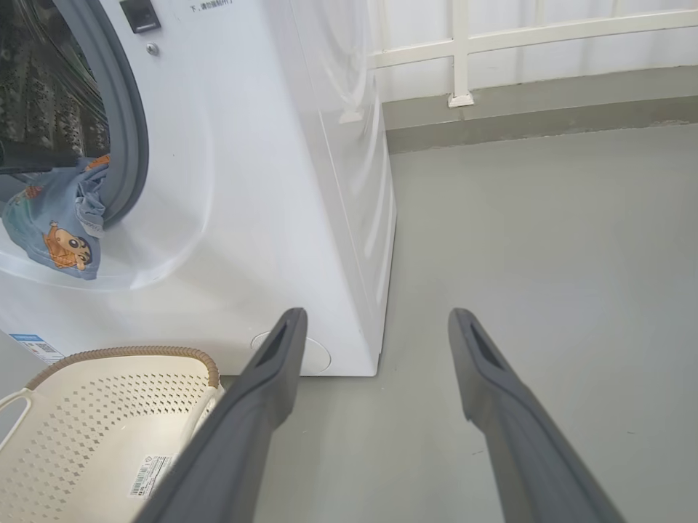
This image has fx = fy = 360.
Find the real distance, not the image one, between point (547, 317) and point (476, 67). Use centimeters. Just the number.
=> 75.8
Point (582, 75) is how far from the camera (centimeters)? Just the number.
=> 91.4
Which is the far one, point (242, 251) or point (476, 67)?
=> point (476, 67)
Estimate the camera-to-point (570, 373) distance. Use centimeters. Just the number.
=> 42.4
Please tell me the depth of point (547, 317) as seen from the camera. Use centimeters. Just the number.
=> 48.7
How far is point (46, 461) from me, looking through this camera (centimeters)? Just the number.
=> 44.6
